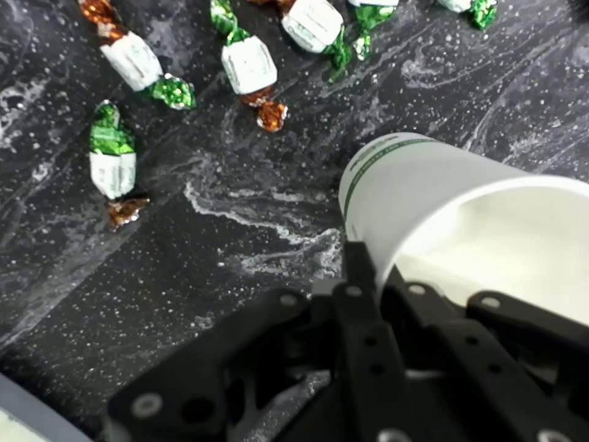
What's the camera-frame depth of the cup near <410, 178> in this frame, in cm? 16.7 cm.
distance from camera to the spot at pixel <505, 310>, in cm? 11.8 cm.
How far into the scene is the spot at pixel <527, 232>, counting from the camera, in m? 0.189 m.
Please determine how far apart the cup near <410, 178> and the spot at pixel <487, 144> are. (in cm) 10.3 cm.
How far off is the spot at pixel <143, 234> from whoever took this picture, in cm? 24.2 cm.
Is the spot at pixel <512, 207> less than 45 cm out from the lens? Yep.
